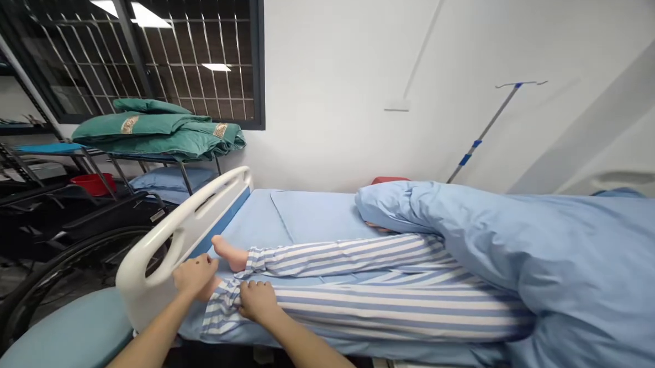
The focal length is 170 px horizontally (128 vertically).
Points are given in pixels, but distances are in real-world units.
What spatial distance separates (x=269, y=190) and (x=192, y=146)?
0.567 metres

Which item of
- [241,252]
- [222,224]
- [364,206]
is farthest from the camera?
[364,206]

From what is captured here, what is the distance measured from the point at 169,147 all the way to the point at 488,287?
1.418 metres

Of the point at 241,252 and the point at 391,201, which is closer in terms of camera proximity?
the point at 241,252

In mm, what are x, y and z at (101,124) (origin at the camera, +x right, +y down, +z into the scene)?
(-1339, -477, 753)

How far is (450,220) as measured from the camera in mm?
584

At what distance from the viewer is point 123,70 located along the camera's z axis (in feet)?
3.368

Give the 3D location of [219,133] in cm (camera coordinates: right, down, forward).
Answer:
(-70.1, -44.3, 100.2)

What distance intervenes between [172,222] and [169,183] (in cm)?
110.4

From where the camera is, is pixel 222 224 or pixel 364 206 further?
pixel 364 206

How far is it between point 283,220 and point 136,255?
55.4 centimetres

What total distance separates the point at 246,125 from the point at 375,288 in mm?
1451

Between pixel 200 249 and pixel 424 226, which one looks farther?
pixel 424 226

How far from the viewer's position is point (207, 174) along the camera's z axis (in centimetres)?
132.2

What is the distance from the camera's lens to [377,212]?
0.799 metres

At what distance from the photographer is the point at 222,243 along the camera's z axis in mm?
455

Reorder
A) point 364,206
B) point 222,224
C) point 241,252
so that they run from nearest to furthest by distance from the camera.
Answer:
1. point 241,252
2. point 222,224
3. point 364,206

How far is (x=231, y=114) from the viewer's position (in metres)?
1.353

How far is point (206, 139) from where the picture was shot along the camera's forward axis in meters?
0.924

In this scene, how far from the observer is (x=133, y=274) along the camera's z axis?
0.266 metres

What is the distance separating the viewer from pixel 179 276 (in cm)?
30.4

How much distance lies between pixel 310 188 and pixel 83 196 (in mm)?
1696

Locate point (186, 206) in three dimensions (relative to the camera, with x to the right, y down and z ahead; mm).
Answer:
(-411, 87, 422)
